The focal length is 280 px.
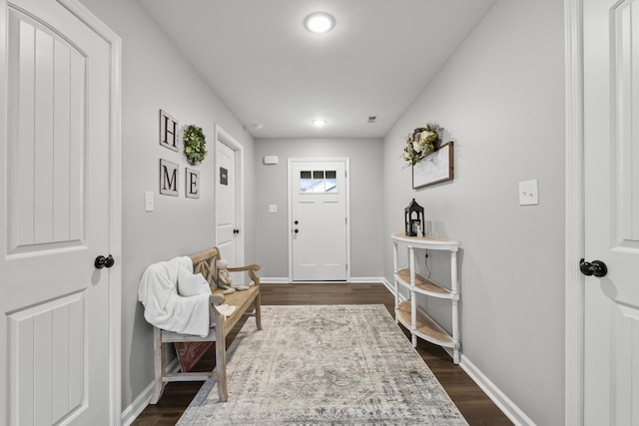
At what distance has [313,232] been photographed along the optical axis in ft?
15.4

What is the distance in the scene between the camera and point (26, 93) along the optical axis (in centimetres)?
103

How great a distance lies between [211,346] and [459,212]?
233 centimetres

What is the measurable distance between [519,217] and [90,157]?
218cm

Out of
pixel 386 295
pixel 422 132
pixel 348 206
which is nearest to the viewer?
pixel 422 132

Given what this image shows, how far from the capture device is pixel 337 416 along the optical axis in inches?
61.9

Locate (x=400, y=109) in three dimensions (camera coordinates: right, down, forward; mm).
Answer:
(997, -1272, 3453)

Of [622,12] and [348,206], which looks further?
[348,206]

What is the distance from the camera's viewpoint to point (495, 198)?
1.73 meters

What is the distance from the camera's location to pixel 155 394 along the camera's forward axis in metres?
1.72

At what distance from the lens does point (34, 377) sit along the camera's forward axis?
1.06 meters

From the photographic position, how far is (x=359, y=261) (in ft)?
15.4

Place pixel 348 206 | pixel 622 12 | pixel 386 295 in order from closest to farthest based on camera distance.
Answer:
pixel 622 12
pixel 386 295
pixel 348 206

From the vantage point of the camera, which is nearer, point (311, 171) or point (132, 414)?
point (132, 414)

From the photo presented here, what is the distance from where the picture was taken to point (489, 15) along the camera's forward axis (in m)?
1.76

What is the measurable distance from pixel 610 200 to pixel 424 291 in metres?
1.37

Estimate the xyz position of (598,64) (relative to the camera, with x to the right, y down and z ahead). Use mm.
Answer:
(1055, -562, 1065)

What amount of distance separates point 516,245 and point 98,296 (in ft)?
7.15

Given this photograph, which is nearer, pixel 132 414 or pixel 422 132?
pixel 132 414

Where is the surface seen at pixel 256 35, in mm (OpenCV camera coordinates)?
(-452, -1266, 2008)

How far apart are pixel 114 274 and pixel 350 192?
12.0 ft

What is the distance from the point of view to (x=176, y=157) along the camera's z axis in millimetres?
2139

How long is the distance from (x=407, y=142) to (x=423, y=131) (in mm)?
322
